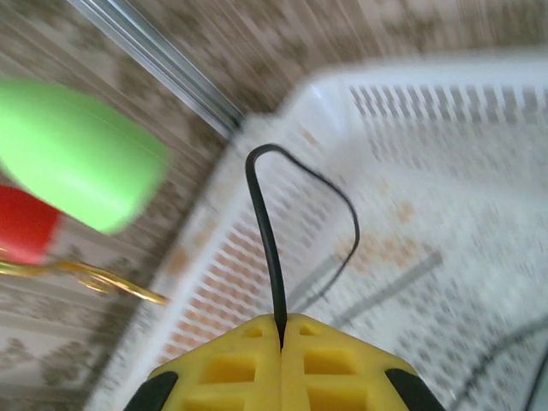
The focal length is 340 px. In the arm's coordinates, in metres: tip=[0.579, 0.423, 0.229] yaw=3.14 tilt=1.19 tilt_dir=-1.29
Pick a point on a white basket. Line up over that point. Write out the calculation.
White basket: pixel (434, 145)
Where the gripper would land: (447, 402)
Offset right in the image: about 0.055 m (measured in the arm's xy plane; from this camera angle, the point appears left of the landing spot)
Offset up in the image: about 0.175 m
Image right, in the arm's axes = (cos(yaw), sin(yaw)) = (cos(3.14), sin(3.14)) = (-1.000, 0.002)
Image up, in the arm's axes = (-sin(yaw), cos(yaw)) = (-0.002, -1.000)
Move = offset right * image right + offset up * image up = 0.055 * (-1.000, 0.002) + 0.175 * (-0.002, -1.000) = (-0.055, -0.175) m
New position = tip + move = (0.579, 0.423) + (-0.055, -0.175) = (0.524, 0.248) m
Distance to move = sqrt((-0.055)^2 + (-0.175)^2) = 0.183 m
Lined up to begin with (within 0.02 m)? 0.183 >= 0.02, so no
